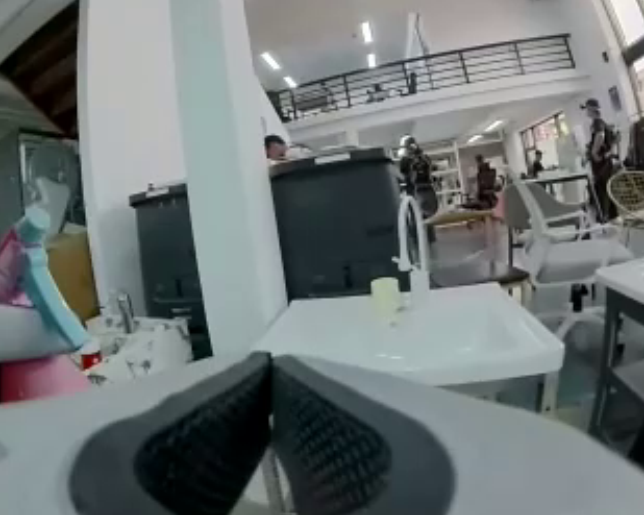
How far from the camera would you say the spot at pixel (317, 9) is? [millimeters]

The depth is 5290 mm.

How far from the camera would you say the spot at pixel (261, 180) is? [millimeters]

The depth is 1069 mm.

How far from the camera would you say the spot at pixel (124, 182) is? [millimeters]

The depth is 1496 mm.

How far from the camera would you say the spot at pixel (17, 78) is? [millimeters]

The depth is 1715 mm.

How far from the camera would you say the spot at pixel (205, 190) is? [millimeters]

The depth is 956 mm.

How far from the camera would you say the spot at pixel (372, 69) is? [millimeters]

The depth is 5731 mm.

